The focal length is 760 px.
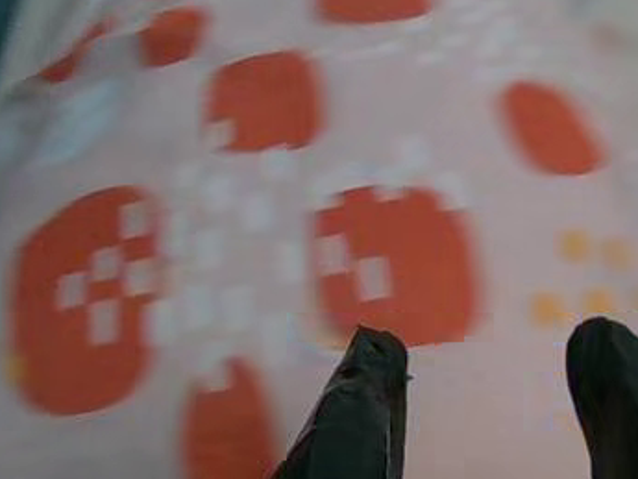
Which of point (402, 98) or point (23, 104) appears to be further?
point (23, 104)

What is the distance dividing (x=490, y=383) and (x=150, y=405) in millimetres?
118

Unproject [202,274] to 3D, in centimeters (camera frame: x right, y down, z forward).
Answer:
(-4.1, 1.4, 27.8)

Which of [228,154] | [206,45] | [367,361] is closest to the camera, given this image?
[367,361]

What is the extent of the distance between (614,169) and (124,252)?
21.7 cm

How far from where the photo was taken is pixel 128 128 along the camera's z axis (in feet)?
1.08

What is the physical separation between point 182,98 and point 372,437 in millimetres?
271

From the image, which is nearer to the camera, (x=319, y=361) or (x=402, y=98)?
(x=319, y=361)

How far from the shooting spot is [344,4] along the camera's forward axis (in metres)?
0.35

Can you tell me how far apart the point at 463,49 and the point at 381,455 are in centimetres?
28.5

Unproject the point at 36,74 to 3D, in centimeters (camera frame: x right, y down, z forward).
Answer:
(-14.1, -8.2, 40.1)

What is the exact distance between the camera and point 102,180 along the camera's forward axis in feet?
1.03

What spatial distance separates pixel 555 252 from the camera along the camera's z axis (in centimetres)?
27.9

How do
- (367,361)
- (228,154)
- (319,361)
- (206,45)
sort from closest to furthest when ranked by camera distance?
(367,361) < (319,361) < (228,154) < (206,45)

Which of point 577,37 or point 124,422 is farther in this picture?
point 577,37

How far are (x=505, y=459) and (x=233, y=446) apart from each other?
9.2cm

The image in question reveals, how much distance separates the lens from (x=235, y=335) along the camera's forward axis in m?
0.27

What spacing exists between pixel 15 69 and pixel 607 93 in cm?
44.4

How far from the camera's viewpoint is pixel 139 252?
28.8 cm

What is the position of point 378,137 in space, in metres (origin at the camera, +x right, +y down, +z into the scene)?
(0.024, -0.040, 0.298)

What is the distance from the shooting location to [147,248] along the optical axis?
11.34 inches

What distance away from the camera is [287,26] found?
0.35 m

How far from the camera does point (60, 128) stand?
1.152 feet
